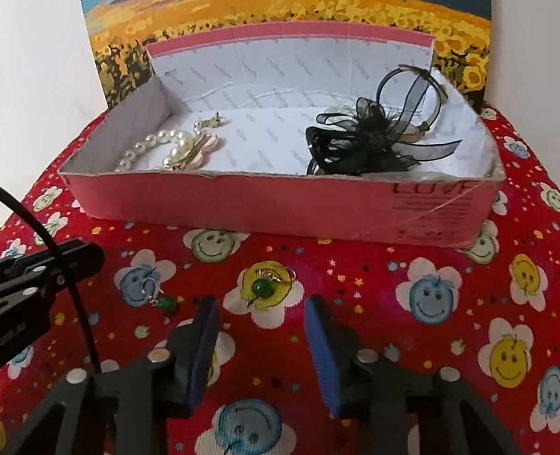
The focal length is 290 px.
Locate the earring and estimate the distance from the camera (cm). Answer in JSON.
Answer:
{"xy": [265, 283], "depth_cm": 14.5}

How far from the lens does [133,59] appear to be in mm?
280

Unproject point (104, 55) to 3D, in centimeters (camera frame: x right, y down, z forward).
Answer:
(-22.9, -23.3, 27.5)

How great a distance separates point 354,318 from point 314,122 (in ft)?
0.583

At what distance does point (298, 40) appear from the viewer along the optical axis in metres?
0.211

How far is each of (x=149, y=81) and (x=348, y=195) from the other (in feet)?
0.807

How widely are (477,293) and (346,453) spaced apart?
10.5 centimetres

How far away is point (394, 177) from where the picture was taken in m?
0.116

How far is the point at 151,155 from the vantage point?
23.4 cm

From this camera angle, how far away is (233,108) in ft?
0.915

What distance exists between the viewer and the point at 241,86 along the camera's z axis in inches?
10.25

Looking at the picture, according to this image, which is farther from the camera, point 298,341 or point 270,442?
point 298,341

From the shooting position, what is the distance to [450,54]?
225 millimetres

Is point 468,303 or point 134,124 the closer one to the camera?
point 468,303

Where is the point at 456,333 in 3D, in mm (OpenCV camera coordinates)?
(89, 52, 115)

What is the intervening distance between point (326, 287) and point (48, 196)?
0.923 ft

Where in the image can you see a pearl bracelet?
[151, 144]

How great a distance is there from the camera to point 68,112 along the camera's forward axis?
40.6cm

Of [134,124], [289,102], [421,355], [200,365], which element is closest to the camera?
[200,365]

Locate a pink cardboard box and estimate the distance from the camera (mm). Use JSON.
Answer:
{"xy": [282, 206], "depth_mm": 140}
